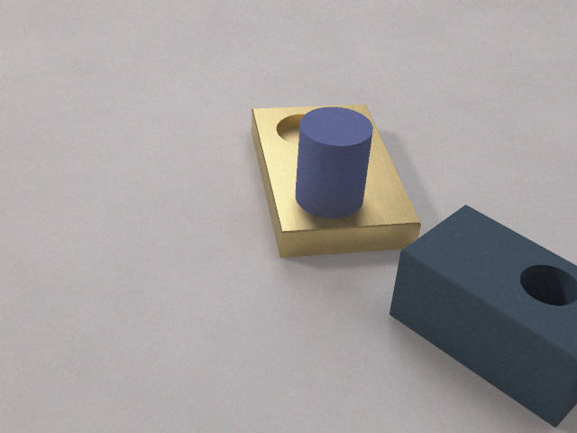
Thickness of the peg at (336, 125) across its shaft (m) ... 0.026
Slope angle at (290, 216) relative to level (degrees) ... 0
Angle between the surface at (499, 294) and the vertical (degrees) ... 90
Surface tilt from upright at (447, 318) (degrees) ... 0
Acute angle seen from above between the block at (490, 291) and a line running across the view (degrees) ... 45
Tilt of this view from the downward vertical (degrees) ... 51
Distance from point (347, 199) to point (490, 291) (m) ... 0.068
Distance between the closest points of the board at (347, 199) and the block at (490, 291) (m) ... 0.015
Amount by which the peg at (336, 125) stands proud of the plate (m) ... 0.032
